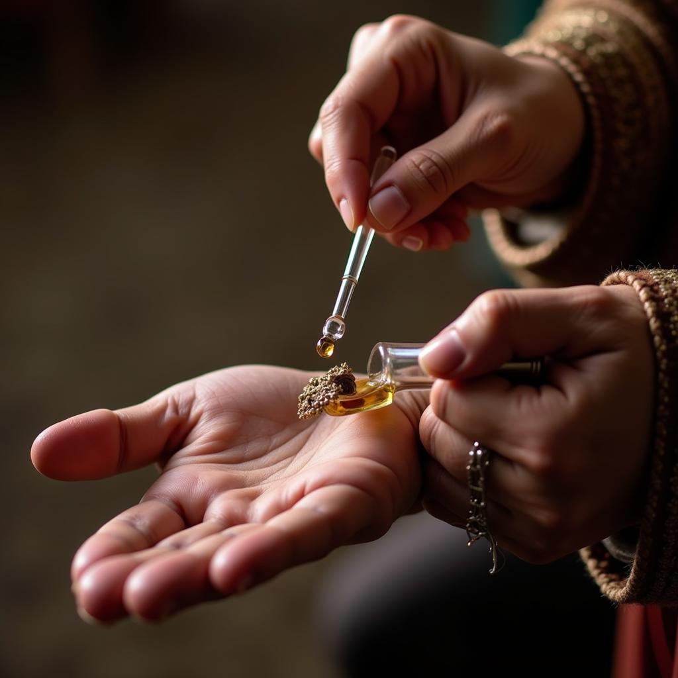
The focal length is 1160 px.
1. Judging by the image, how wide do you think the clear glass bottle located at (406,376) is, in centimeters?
Around 1.5cm
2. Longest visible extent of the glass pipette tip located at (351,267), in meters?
Around 0.084m
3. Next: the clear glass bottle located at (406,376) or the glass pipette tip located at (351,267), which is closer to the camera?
The clear glass bottle
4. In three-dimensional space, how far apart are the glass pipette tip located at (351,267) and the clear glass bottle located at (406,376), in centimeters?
Around 7.5cm
